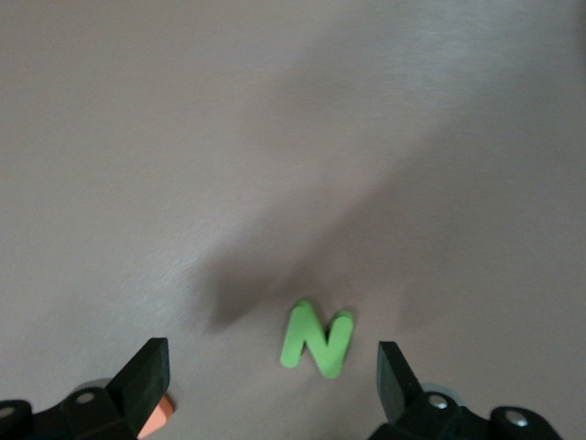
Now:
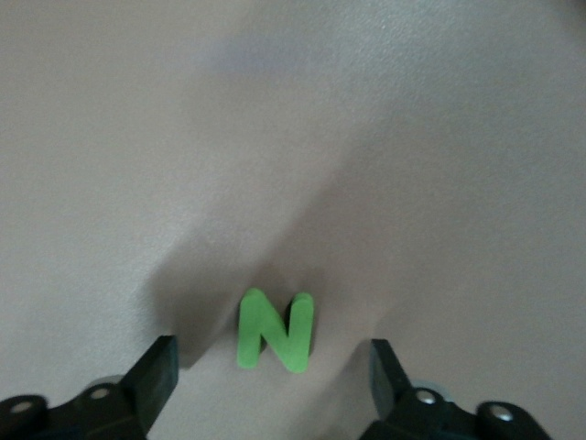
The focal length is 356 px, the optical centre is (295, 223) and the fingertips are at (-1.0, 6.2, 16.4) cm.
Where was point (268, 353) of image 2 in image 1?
[307, 357]
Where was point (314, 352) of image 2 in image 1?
[349, 360]
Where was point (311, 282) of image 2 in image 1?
[351, 293]
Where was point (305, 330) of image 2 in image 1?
[344, 338]
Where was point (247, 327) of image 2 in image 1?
[293, 333]
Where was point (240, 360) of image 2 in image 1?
[283, 360]
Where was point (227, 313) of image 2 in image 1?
[275, 316]
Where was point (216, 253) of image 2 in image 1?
[261, 258]
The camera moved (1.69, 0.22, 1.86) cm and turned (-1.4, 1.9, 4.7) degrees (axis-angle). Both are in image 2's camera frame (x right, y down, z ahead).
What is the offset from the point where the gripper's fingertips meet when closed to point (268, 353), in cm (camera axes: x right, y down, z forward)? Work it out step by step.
In image 1: (307, 357)
Lens distortion: small
With the camera's turn undone = (307, 357) rotated by (1.4, -1.9, -4.7) degrees = (306, 346)
Disparity in x = 306 - 268 = 38 px
Pixels from centre = 306 - 295 = 11 px
Depth = (focal length × move right - pixels from centre × move ahead) / disparity = (356 × 1.69 - 11 × 1.86) / 38 = (601.64 - 20.46) / 38 = 581.18 / 38 = 15.3 cm
Right of the camera = (x - centre x) × depth / focal length = (268 - 295) × 15.3 / 356 = -1.2 cm
Down from the camera = (y - centre y) × depth / focal length = (353 - 223) × 15.3 / 356 = 5.6 cm
Offset = (right, down, depth) - fingertips = (-1.2, 5.6, 15.3) - (-1.0, 6.2, 16.4) = (-0.2, -0.6, -1.1) cm
Between the fingers? yes
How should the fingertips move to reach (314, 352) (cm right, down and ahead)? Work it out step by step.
In image 1: (349, 360)
Lens distortion: small
With the camera's turn undone = (349, 360) rotated by (1.4, -1.9, -4.7) degrees = (347, 345)
Disparity in x = 347 - 314 = 33 px
Pixels from centre = 347 - 295 = 52 px
Depth = (focal length × move right - pixels from centre × move ahead) / disparity = (356 × 1.69 - 52 × 1.86) / 33 = (601.64 - 96.72) / 33 = 504.92 / 33 = 15.3 cm
Right of the camera = (x - centre x) × depth / focal length = (314 - 295) × 15.3 / 356 = 0.8 cm
Down from the camera = (y - centre y) × depth / focal length = (352 - 223) × 15.3 / 356 = 5.5 cm
Offset = (right, down, depth) - fingertips = (0.8, 5.5, 15.3) - (-1.0, 6.2, 16.4) = (1.8, -0.7, -1.1) cm
Between the fingers? yes
